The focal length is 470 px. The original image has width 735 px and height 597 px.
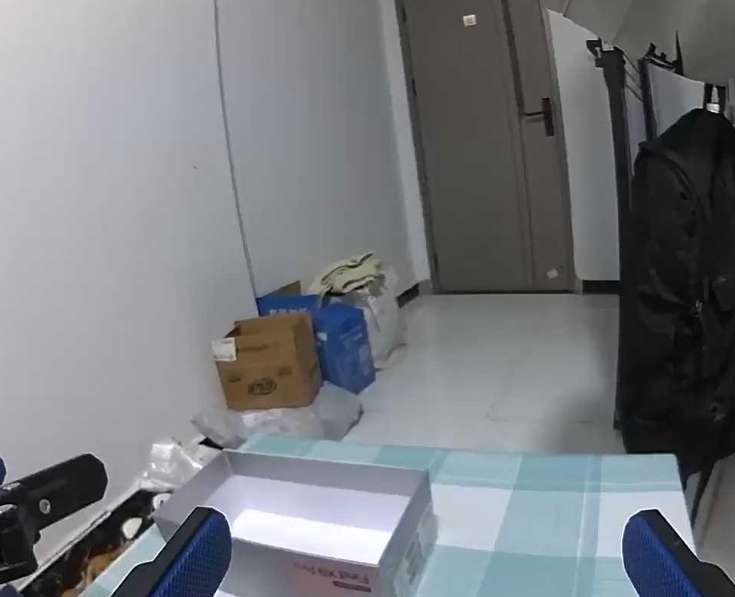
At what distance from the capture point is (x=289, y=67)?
5.507 feet

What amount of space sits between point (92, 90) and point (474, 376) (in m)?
1.462

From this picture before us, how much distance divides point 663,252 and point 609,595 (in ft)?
1.137

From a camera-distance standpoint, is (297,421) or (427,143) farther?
(427,143)

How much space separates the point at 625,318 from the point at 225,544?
1.787 feet

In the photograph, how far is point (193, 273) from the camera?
4.220ft

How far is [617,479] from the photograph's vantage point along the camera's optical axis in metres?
0.317

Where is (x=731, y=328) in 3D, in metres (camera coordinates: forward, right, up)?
(0.383, 0.376, -0.017)

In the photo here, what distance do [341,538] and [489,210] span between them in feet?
7.744

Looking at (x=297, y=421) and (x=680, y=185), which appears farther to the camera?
(x=297, y=421)

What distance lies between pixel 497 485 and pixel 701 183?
1.190 feet

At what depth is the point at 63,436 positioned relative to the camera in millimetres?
886

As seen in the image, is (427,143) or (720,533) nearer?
(720,533)

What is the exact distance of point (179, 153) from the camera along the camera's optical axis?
123.1 cm

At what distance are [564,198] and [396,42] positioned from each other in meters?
1.290

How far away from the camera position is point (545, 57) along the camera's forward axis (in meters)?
2.098

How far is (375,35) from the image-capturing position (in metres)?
2.309

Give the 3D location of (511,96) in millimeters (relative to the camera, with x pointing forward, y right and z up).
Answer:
(2246, 716, 1097)

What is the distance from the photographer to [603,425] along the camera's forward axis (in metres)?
1.096

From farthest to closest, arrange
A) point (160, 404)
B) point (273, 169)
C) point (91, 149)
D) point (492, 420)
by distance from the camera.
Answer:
point (273, 169) > point (492, 420) > point (160, 404) > point (91, 149)

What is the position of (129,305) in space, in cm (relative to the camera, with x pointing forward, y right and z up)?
(109.0, -60.6, 0.4)

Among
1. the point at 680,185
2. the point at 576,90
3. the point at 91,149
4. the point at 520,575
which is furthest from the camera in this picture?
the point at 576,90

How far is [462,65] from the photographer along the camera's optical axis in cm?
231.9
